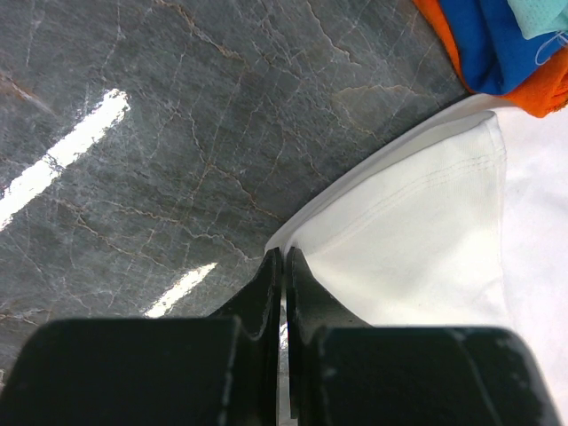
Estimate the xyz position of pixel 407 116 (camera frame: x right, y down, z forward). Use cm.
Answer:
(5.7, -4.7, 16.6)

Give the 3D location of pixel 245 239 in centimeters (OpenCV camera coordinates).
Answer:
(-2.0, 1.1, 16.0)

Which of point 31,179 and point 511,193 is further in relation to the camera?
point 511,193

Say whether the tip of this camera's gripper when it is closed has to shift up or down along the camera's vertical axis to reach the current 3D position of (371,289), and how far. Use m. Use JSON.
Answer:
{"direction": "down", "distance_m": 0.020}

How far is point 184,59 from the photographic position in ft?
0.423

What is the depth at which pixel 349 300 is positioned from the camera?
17.7 centimetres

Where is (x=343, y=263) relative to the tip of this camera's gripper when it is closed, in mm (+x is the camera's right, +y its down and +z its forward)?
(28, 5, 20)

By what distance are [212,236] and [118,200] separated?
0.041 m

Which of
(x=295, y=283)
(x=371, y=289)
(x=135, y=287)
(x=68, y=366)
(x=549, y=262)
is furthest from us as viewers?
(x=549, y=262)

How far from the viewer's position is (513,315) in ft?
0.758

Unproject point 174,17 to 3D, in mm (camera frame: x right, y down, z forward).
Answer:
(-41, -71, 124)

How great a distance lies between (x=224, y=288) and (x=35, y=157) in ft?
0.301

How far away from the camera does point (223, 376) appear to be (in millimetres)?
34

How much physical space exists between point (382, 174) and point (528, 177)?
9.9 cm

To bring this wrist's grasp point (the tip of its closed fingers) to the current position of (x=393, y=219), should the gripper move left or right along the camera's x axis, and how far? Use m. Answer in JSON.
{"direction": "right", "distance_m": 0.053}

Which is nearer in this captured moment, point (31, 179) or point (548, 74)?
point (31, 179)

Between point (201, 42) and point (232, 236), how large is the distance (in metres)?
0.080

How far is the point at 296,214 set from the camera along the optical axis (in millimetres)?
163

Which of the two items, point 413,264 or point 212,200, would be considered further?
point 413,264

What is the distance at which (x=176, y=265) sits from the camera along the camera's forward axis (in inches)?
6.05

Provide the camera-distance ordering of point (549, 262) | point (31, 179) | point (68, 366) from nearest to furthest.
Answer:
point (68, 366) → point (31, 179) → point (549, 262)

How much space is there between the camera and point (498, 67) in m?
0.145

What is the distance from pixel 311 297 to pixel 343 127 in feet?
0.303

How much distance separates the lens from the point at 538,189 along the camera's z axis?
0.202 metres

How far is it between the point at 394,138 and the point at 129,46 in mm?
119

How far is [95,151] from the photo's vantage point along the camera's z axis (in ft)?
0.425

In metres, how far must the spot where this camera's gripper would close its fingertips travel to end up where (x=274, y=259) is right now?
0.025
